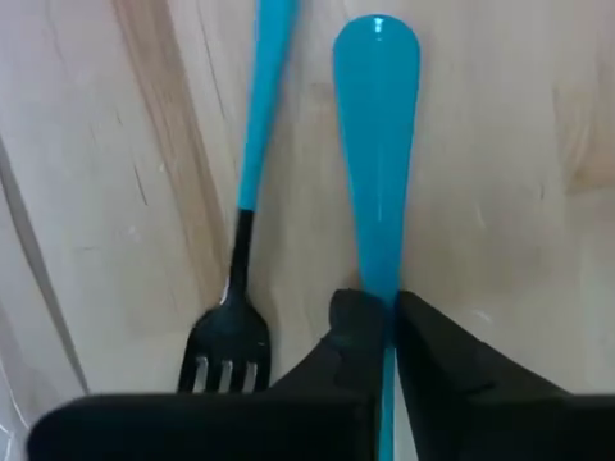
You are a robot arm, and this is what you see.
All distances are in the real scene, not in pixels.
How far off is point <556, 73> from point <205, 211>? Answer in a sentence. My estimate is 78 millimeters.
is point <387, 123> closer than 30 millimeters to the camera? No
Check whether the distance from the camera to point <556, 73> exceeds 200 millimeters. No
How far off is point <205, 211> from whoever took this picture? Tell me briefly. Close to 92 millimeters.
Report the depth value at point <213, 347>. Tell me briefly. Approximately 97 millimeters.
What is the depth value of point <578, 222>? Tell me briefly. About 83 millimeters from the camera.
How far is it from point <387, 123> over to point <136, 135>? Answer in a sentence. That's roughly 51 millimeters.
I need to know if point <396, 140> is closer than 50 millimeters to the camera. No
